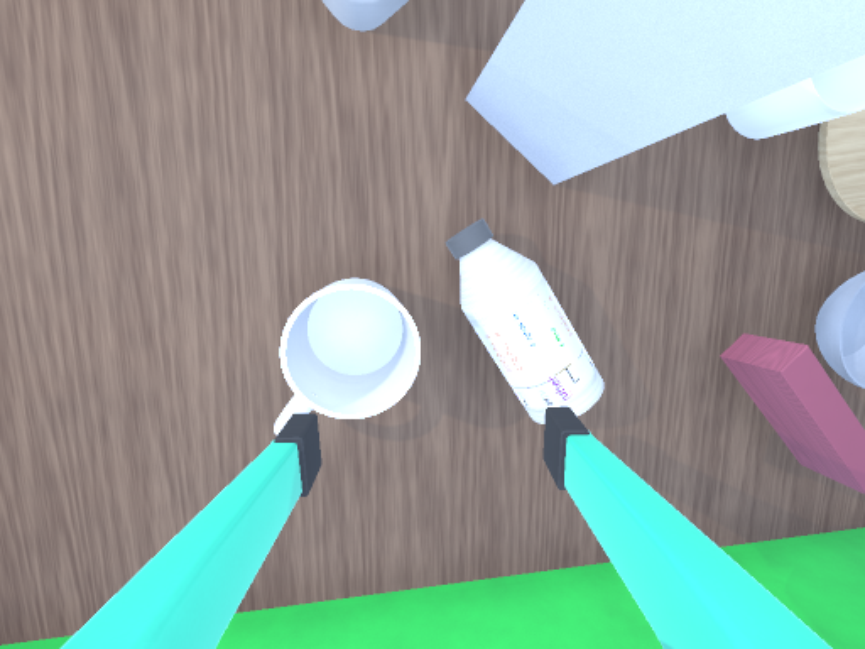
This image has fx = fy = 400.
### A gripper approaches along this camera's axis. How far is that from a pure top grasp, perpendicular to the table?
13°

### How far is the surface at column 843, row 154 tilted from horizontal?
0°

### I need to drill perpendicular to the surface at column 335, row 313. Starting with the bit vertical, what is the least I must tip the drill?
0°

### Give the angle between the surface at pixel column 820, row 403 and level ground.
0°

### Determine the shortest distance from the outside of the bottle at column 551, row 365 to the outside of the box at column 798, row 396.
13 centimetres

